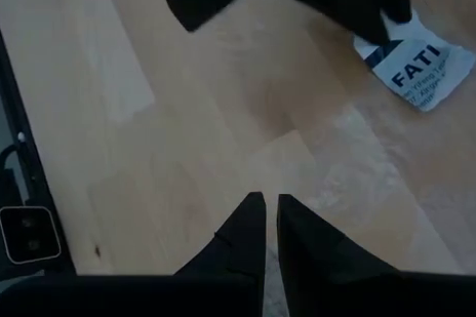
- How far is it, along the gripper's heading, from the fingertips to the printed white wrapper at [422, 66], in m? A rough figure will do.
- 0.13 meters
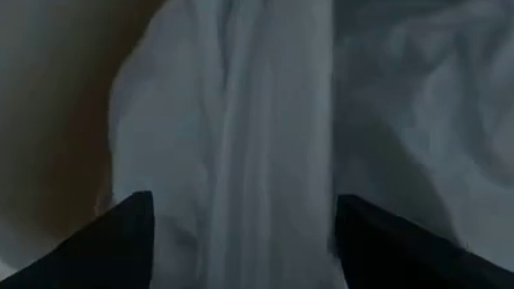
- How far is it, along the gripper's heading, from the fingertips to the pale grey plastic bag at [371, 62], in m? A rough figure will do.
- 0.06 meters
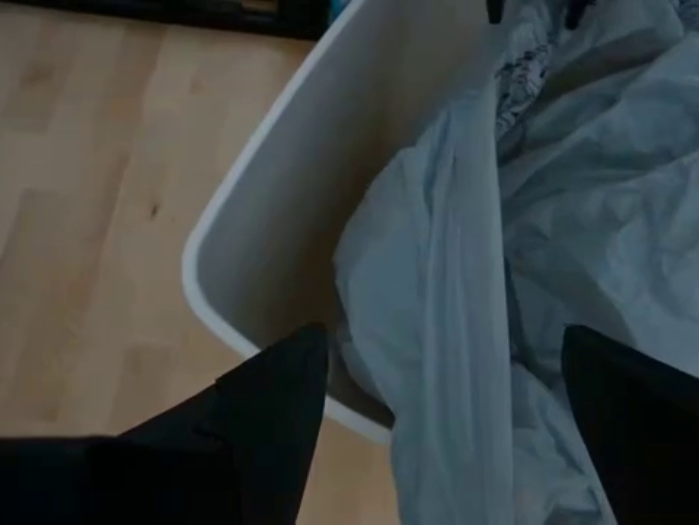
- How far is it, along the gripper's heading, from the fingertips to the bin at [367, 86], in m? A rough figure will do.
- 0.17 meters
